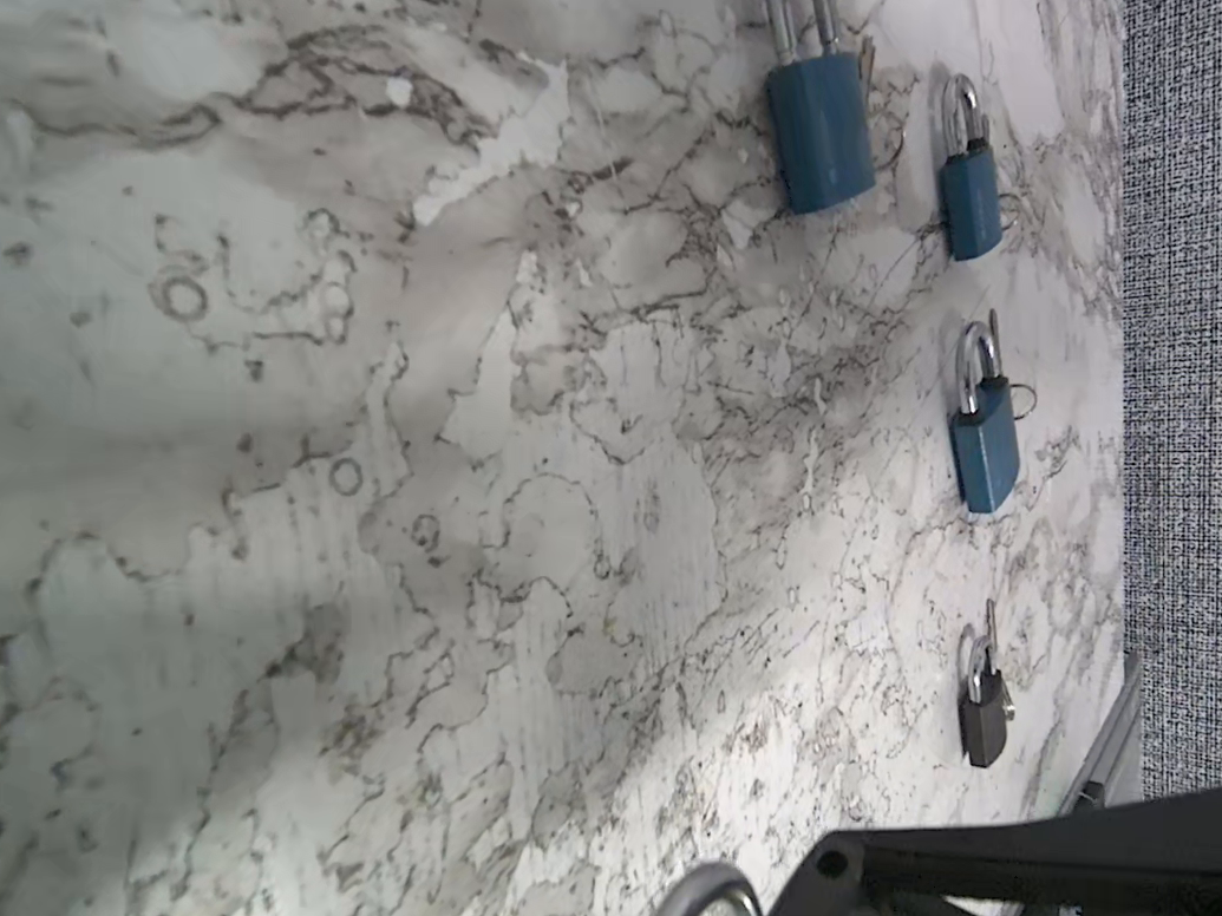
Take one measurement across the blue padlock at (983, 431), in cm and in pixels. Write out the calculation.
Physical size ≈ 7.2 cm
Opposite edges: (968, 323), (994, 509)
Size in pixels = √((994 - 968)² + (509 - 323)²) = 188 px
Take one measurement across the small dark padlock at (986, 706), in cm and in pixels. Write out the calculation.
Physical size ≈ 6.5 cm
Opposite edges: (986, 614), (986, 766)
Size in pixels = 766 - 614 = 152 px
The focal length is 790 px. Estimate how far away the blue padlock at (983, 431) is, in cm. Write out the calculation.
Distance from the camera = focal length × physical size / size in pixels = 790 × 7.2 / 188 = 30.3 cm
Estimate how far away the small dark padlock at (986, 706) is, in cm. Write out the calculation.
Distance from the camera = focal length × physical size / size in pixels = 790 × 6.5 / 152 = 33.8 cm
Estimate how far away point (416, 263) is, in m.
0.13
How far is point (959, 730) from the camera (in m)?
0.35
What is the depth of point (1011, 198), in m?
0.38
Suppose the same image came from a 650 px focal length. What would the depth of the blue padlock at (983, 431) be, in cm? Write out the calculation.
Distance from the camera = focal length × physical size / size in pixels = 650 × 7.2 / 188 = 24.9 cm
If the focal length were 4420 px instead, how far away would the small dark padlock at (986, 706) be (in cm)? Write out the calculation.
Distance from the camera = focal length × physical size / size in pixels = 4420 × 6.5 / 152 = 189.0 cm
